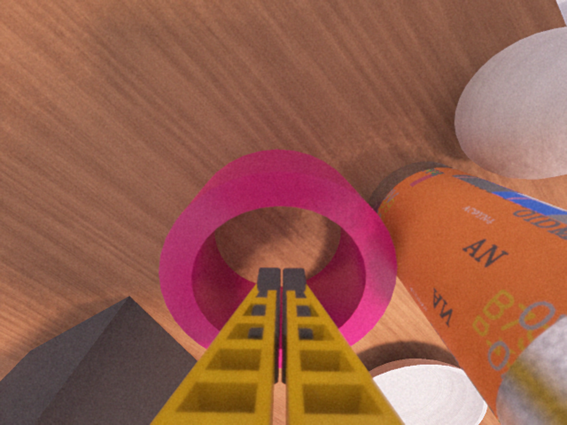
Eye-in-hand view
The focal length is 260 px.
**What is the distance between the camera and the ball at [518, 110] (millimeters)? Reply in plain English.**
From the viewpoint of this photo, the ball at [518, 110] is 93 millimeters away.

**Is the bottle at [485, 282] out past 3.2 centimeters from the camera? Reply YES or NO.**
YES

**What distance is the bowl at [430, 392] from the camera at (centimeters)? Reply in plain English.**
In this image, the depth of the bowl at [430, 392] is roughly 21.6 centimeters.

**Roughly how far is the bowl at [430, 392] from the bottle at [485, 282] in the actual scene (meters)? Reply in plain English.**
The vector from the bowl at [430, 392] to the bottle at [485, 282] has a length of 0.203 meters.

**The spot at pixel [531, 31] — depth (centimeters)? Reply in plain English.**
Relative to the camera, the spot at pixel [531, 31] sits at a depth of 12.3 centimeters.

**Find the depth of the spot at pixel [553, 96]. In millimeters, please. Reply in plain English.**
In camera coordinates, the spot at pixel [553, 96] has a depth of 86 millimeters.

